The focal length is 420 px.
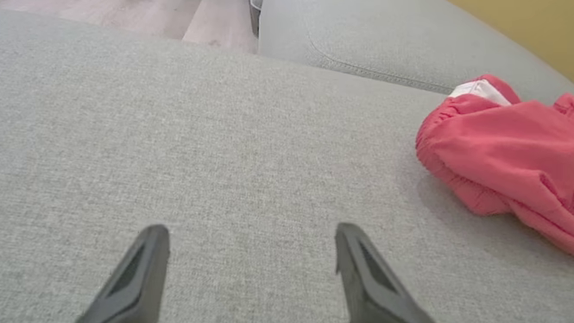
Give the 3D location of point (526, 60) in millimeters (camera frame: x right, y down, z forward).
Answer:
(439, -183, 829)

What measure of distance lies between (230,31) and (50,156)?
1.66 meters

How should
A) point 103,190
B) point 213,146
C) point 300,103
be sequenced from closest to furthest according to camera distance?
point 103,190, point 213,146, point 300,103

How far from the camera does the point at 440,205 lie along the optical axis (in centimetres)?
25.3

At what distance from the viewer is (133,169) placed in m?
0.21

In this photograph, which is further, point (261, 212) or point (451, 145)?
point (451, 145)

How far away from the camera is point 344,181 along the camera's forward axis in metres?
0.25

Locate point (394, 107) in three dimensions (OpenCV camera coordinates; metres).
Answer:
(0.090, -0.045, 0.372)

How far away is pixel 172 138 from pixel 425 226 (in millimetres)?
150

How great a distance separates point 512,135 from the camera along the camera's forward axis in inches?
9.60

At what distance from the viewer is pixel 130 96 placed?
0.907 ft

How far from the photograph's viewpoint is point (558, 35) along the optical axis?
3.259ft

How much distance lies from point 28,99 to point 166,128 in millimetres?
85

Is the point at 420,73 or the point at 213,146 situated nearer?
the point at 213,146

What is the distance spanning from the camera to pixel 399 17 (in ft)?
2.77

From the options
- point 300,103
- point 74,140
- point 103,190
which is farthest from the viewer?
point 300,103

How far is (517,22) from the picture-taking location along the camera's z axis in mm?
1146

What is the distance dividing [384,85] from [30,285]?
0.36 meters

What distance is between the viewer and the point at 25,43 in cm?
31.9

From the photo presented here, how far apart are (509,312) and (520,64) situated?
0.70m

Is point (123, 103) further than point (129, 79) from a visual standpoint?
No

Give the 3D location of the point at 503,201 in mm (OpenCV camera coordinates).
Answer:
(117, 22, 238)

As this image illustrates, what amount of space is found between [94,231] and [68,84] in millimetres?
141
